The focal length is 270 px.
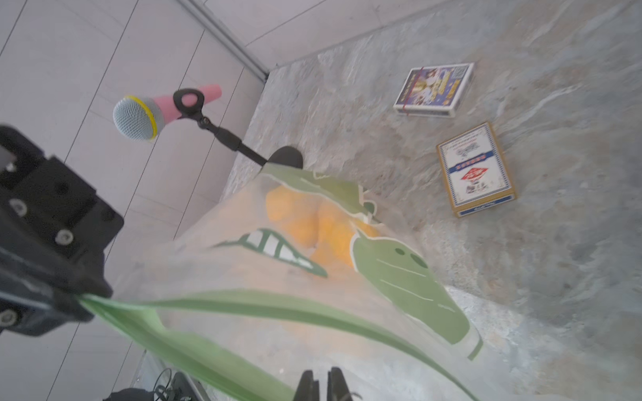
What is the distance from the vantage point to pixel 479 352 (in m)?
0.239

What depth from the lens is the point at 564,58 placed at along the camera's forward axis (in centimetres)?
30.0

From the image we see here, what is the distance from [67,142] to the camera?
0.574m

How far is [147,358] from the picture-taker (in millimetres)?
659

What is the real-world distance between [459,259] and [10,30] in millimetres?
839

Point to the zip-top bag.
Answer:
(403, 288)

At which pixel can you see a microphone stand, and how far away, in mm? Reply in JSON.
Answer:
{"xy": [236, 142], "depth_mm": 472}

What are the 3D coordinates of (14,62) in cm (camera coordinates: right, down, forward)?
(-57.4, -24.1, 52.4)

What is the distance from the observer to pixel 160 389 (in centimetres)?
54.0

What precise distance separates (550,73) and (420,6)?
0.270 m

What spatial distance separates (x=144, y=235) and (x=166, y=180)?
5.59 inches

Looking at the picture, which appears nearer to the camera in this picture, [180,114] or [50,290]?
[50,290]

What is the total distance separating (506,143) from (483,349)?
0.682 feet

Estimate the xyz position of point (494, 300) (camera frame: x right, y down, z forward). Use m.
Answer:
(0.171, 0.092, 0.252)

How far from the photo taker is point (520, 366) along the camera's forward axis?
221mm

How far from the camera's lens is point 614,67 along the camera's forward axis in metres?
0.267

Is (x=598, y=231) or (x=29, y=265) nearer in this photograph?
(x=29, y=265)

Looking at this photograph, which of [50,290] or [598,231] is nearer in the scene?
[50,290]

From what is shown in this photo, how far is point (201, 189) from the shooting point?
75.6 cm
